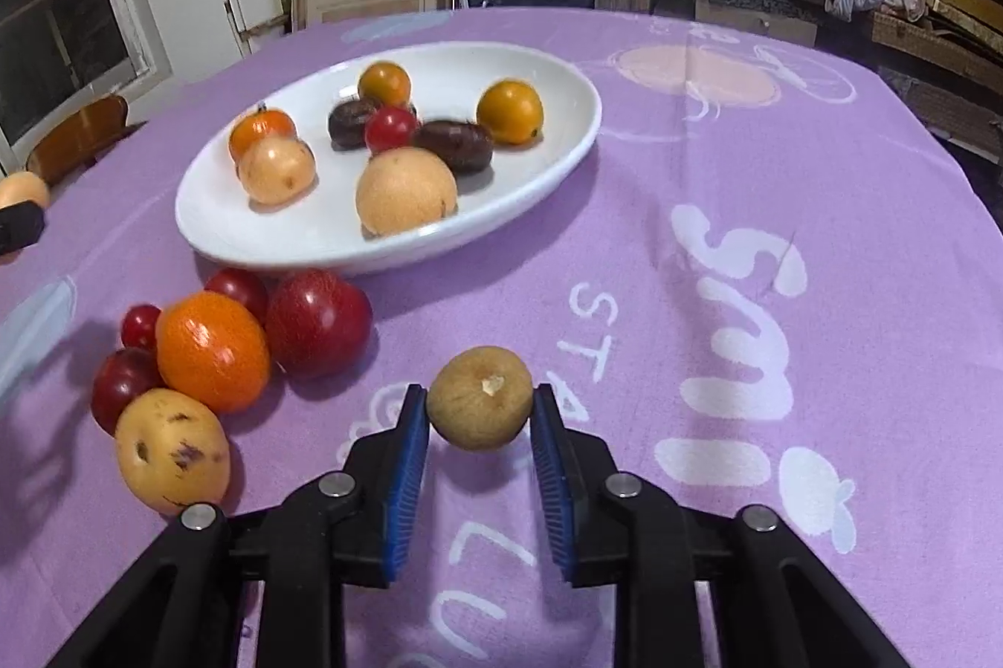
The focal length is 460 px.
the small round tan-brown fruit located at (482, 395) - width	2.8 centimeters
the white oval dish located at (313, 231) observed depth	22.4 centimeters
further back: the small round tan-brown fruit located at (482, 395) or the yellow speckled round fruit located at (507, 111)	the yellow speckled round fruit
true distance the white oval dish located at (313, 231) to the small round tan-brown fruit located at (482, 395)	15.3 centimeters
